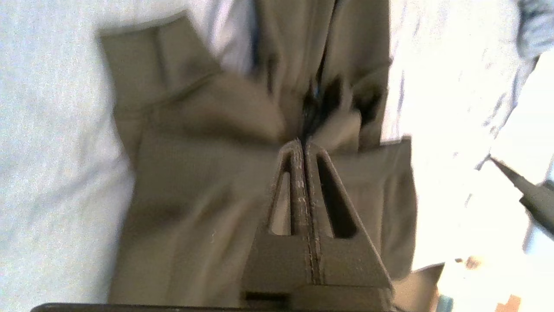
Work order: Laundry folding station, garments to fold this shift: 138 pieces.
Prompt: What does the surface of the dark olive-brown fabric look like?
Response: It looks plain, with folds and creases.

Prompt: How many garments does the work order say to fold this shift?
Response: 138 pieces

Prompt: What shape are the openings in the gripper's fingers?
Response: The openings are roughly triangular, narrowing toward the fingertips.

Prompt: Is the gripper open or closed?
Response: Closed

Prompt: How far does the spot at pixel (195, 181) lie from the point of view of this shot (m)?
Response: 0.252

